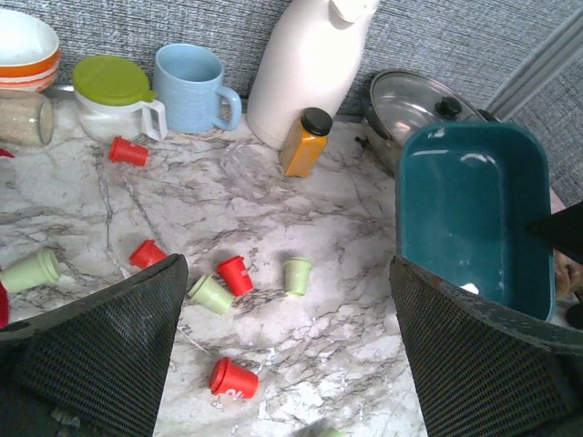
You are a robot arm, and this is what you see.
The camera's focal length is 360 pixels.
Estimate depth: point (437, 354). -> approximately 9.9 cm
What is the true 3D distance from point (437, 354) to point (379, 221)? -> approximately 47.9 cm
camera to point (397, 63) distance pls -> approximately 67.9 cm
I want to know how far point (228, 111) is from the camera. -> approximately 56.8 cm
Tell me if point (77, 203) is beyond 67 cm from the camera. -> nope
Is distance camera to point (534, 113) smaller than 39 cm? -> nope
